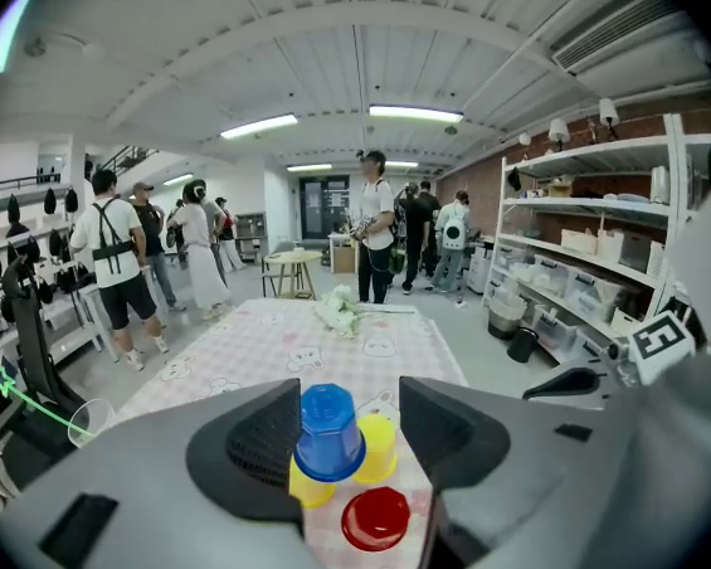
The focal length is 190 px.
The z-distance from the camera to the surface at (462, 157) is 400 cm.
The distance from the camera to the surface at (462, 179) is 410 cm.
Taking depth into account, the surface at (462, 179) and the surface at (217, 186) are 614 cm apart.
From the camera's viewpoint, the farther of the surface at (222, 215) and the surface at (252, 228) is the surface at (252, 228).
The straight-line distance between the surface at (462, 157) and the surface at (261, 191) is 507 cm.
